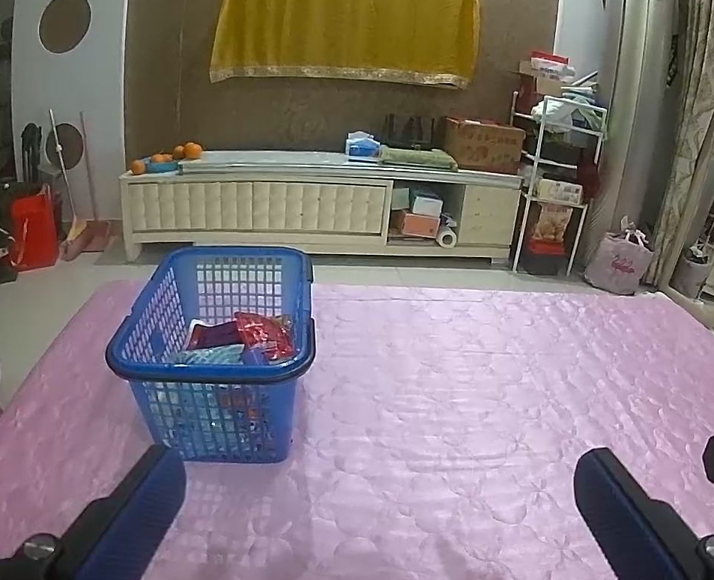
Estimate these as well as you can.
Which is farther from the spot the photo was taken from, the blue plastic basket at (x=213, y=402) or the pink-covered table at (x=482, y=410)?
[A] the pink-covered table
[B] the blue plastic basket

A

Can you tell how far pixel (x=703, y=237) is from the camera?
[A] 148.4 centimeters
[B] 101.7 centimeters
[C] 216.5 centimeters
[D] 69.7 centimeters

C

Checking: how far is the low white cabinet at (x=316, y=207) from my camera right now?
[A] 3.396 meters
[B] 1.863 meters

B

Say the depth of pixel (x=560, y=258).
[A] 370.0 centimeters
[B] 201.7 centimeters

B

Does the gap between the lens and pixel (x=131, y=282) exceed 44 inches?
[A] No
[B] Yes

A

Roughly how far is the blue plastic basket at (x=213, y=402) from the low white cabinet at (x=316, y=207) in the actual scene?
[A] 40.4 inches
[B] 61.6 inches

B

